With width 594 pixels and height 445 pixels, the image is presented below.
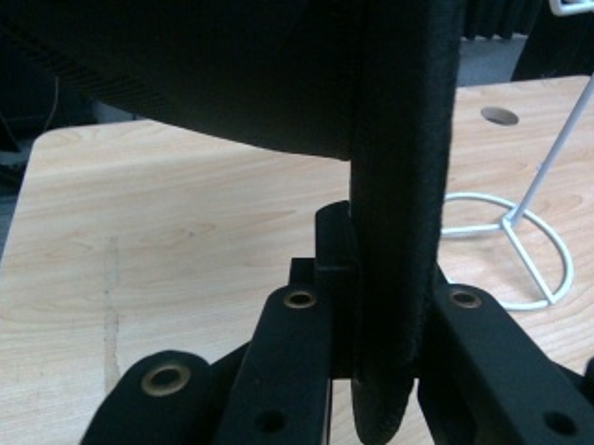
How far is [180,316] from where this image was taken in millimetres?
288

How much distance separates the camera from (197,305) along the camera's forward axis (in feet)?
0.966

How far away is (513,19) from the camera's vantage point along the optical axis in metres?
2.194

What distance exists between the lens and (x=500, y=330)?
0.065m

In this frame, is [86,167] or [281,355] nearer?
[281,355]

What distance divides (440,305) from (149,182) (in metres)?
0.363

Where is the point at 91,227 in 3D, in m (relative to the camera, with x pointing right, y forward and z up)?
(-0.171, 0.348, -0.004)

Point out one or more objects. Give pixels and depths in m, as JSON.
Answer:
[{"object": "brim", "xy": [401, 230], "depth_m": 0.059}]

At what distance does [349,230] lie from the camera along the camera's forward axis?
0.094 meters

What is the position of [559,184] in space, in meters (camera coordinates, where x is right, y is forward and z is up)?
(0.278, 0.408, 0.040)

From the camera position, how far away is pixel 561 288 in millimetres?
305

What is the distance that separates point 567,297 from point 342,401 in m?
0.200

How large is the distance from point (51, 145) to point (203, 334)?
0.953 feet

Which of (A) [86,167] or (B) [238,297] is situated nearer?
(B) [238,297]

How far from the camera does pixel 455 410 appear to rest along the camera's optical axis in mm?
66

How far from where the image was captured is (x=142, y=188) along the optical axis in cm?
38.5

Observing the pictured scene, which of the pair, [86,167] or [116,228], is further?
[86,167]

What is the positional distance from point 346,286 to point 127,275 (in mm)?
271
